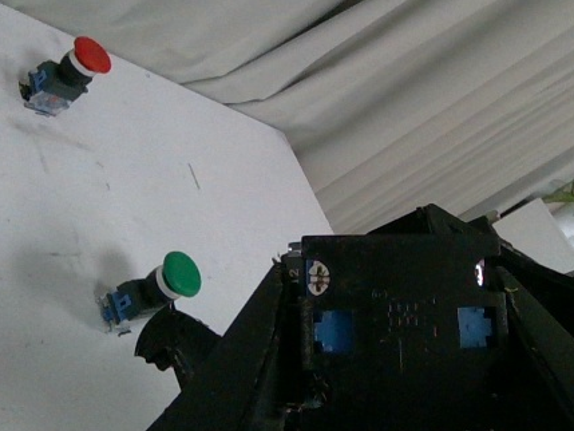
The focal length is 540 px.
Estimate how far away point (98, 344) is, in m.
0.397
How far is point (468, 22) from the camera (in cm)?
91.8
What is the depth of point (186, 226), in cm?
58.8
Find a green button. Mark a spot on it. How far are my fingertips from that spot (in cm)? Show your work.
Where the fingertips would meet: at (382, 264), depth ≈ 10.2 cm
Green button: at (181, 272), depth ≈ 41.7 cm
Ahead = object depth − fingertip depth = 41.7 − 10.2 = 31.5 cm
Right of the fingertips ≈ -13.0 cm
Down from the fingertips ≈ 7.3 cm
Total distance = √(ahead² + right² + down²) = √(31.5² + (-13.0)² + 7.3²) = 34.9 cm
